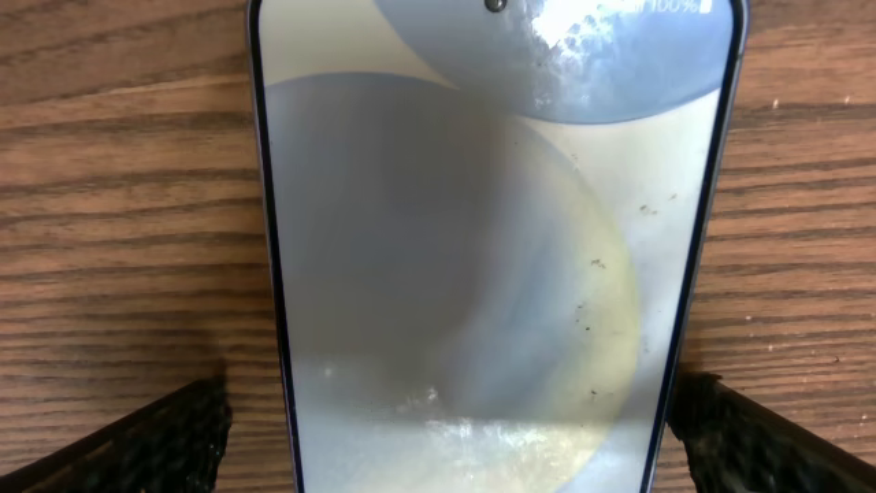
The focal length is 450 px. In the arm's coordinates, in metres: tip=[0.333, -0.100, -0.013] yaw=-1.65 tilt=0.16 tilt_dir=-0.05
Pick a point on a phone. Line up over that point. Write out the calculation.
Phone: pixel (490, 132)
Where the gripper would land: (434, 404)
Error right in the image ≈ 0.009 m
Error up in the image ≈ 0.057 m
Image right, in the arm's axes = (cos(yaw), sin(yaw)) = (cos(-1.65), sin(-1.65)) = (-0.079, -0.997)
Image up, in the arm's axes = (-sin(yaw), cos(yaw)) = (0.997, -0.079)
Move = error right * image right + error up * image up = 0.009 * (-0.079, -0.997) + 0.057 * (0.997, -0.079) = (0.056, -0.013) m
Target = tip + move = (0.333, -0.100) + (0.056, -0.013) = (0.389, -0.113) m
Distance to move = sqrt(0.056^2 + (-0.013)^2) = 0.057 m
Lined up before the move (within 0.02 m)? 0.057 >= 0.02, so no
